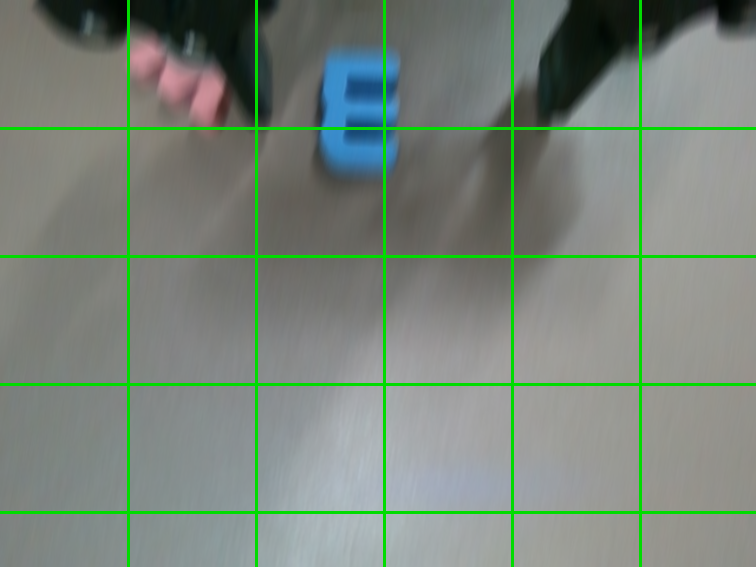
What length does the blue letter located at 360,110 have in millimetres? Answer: 38 millimeters
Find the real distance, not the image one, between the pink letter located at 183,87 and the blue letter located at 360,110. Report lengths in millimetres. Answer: 56 millimeters
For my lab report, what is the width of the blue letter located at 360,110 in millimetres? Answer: 23 millimeters
